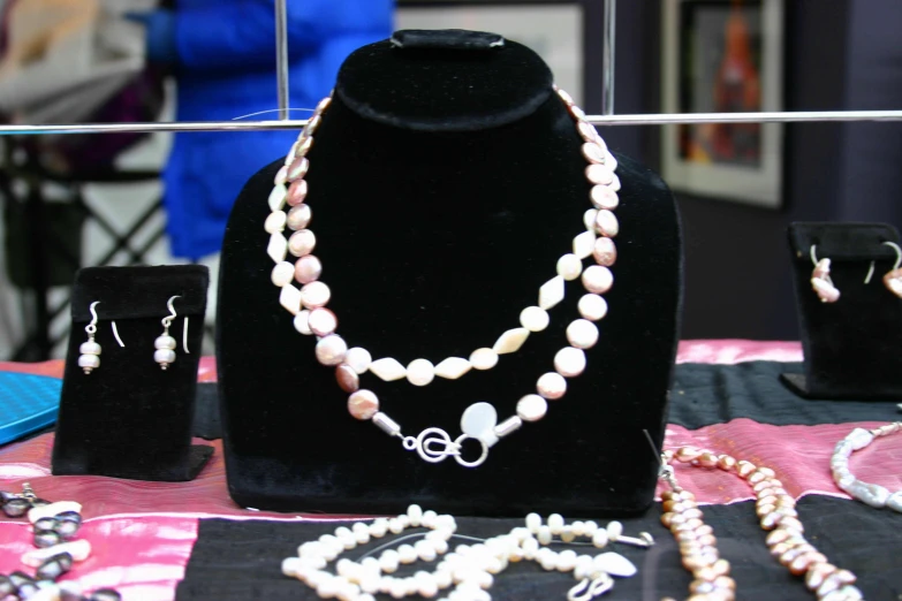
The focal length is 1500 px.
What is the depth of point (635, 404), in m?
0.572
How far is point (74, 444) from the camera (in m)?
0.623
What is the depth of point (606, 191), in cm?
58.6
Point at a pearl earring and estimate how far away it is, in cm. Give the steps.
Location: (167, 340)
Edge pixels: (163, 369), (176, 295)
Size in the image = sqrt((176 - 163)^2 + (369 - 295)^2) = 75 px
True size ≈ 3.1 cm
Depth = focal length * true size / size in the image = 1500 * 3.1 / 75 = 62.0 cm
